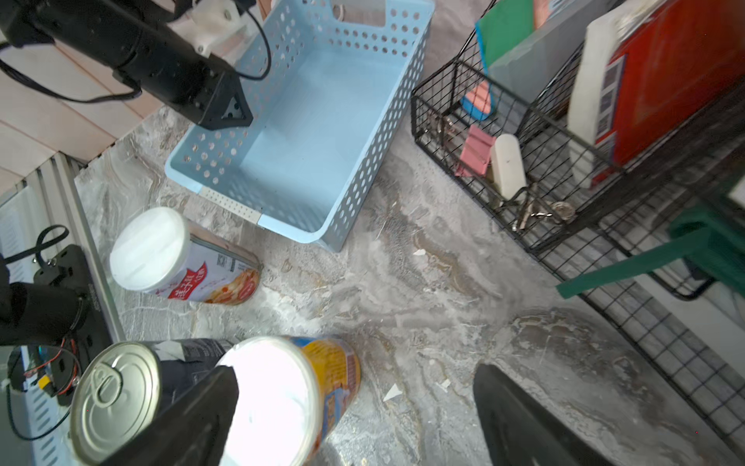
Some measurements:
What's the lateral misalignment of the white-lidded jar @ (169, 259) relative to the jaws? Roughly is fine. Write numbers in words.
Answer: Left fifteen centimetres
The light blue basket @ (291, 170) — how far ahead of the fingertips along the approach axis? Roughly is fine. Write numbers in words.
Answer: Twenty-nine centimetres
Does the end effector have to travel left to line up with the light blue basket? Reply YES or NO.
Answer: YES
Compute the depth of the white-lidded jar @ (169, 259) in camera coordinates. Roughly is fine. Write numbers in words.
Answer: Twenty-one centimetres
